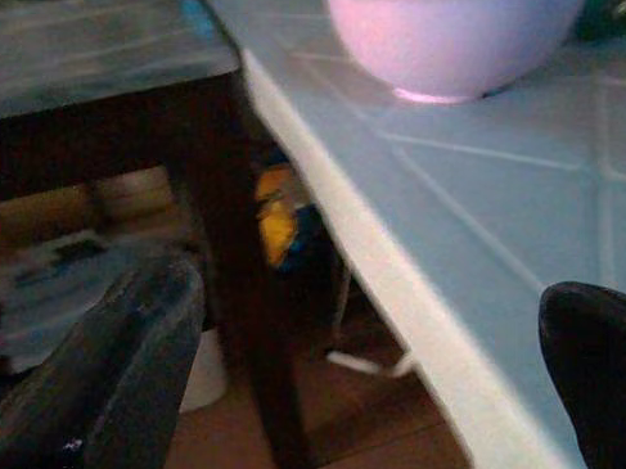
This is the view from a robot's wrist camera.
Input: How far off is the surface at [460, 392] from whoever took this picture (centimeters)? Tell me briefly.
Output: Close to 15 centimeters.
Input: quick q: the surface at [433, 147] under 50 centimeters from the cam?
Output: yes
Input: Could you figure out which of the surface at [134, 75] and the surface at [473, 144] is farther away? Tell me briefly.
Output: That's the surface at [134, 75].
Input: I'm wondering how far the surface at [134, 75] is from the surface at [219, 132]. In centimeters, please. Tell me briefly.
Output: About 8 centimeters apart.
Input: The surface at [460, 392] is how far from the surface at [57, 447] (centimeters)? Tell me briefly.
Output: That's roughly 12 centimeters.
